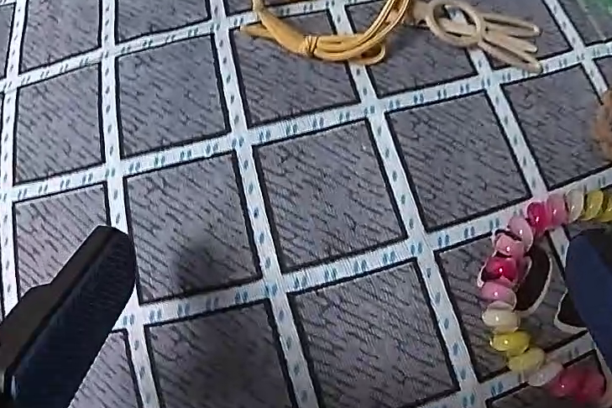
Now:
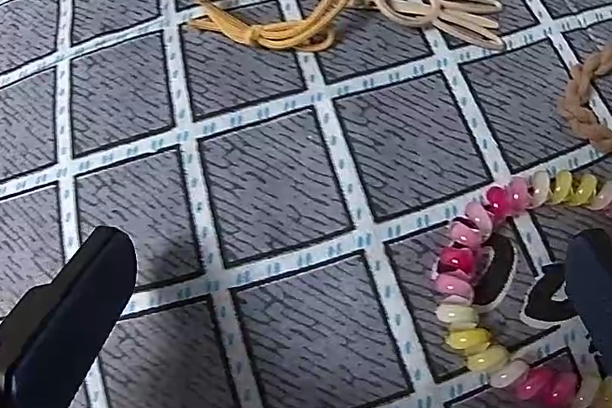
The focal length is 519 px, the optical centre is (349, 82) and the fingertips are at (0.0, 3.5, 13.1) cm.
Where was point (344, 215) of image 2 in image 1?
[397, 224]
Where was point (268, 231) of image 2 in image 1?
[325, 238]
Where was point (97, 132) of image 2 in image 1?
[148, 133]
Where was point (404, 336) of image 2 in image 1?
[452, 338]
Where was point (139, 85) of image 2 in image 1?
[191, 88]
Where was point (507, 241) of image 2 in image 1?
[543, 252]
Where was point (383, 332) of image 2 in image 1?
[433, 335]
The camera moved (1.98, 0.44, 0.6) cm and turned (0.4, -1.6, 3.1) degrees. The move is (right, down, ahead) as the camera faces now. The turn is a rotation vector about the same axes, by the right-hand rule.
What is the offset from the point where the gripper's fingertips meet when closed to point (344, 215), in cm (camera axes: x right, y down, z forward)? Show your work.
Match in image 1: (397, 224)
Lens distortion: small
Without the rotation = (397, 224) rotated by (-0.4, 1.6, -3.1) degrees = (420, 225)
Disparity in x = 420 - 344 = 76 px
Pixels from centre = 420 - 349 = 71 px
Depth = (focal length * move right - pixels from centre * move ahead) / disparity = (519 * 1.98 - 71 * 0.6) / 76 = (1027.62 - 42.6) / 76 = 985.02 / 76 = 13.0 cm
Right of the camera = (x - centre x) * depth / focal length = (344 - 349) * 13.0 / 519 = -0.1 cm
Down from the camera = (y - centre y) * depth / focal length = (215 - 82) * 13.0 / 519 = 3.3 cm
From the fingertips = (right, down, depth) - fingertips = (-0.1, 3.3, 13.0) - (0.0, 3.5, 13.1) = (-0.1, -0.2, -0.1) cm
Would closing now pinch that exact spot? yes
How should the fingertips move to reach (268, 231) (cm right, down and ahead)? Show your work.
Match in image 1: (325, 238)
Lens distortion: small
Without the rotation = (325, 238) rotated by (-0.4, 1.6, -3.1) degrees = (348, 243)
Disparity in x = 348 - 268 = 80 px
Pixels from centre = 348 - 349 = -1 px
Depth = (focal length * move right - pixels from centre * move ahead) / disparity = (519 * 1.98 - (-1) * 0.6) / 80 = (1027.62 - (-0.6)) / 80 = 1028.22 / 80 = 12.9 cm
Right of the camera ~ -2.1 cm
Down from the camera ~ 3.9 cm
From the fingertips = (right, down, depth) - fingertips = (-2.1, 3.9, 12.9) - (0.0, 3.5, 13.1) = (-2.1, 0.4, -0.2) cm
Would closing now pinch that exact spot? maybe
